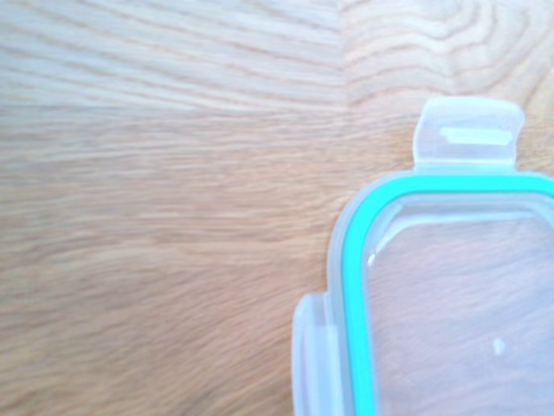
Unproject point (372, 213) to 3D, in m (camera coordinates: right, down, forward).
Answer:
(0.031, 0.001, 0.183)

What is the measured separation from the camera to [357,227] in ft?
0.587

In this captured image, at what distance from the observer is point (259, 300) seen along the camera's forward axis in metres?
0.165

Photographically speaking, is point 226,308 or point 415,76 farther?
point 415,76

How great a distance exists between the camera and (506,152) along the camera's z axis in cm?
22.0

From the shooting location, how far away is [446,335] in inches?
7.50

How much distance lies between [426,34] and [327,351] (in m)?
0.134

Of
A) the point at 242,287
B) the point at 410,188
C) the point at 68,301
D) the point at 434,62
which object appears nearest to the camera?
the point at 68,301

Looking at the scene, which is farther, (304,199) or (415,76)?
(415,76)

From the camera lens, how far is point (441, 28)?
219 millimetres

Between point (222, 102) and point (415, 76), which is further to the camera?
point (415, 76)

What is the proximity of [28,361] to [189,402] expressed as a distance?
45 millimetres

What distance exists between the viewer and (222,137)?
0.171 metres

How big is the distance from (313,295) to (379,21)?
0.367 feet

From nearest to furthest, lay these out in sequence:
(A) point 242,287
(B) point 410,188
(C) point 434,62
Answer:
(A) point 242,287
(B) point 410,188
(C) point 434,62

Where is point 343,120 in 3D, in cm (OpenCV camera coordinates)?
(2.2, -3.4, 19.1)

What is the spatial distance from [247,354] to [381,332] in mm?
49

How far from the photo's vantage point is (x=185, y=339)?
0.154 meters

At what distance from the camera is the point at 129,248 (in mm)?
152

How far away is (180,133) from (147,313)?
2.22 inches

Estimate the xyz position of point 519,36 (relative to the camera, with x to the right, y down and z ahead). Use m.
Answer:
(0.106, -0.079, 0.237)

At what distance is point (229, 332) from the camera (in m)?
0.159

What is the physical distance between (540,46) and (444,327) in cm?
14.2
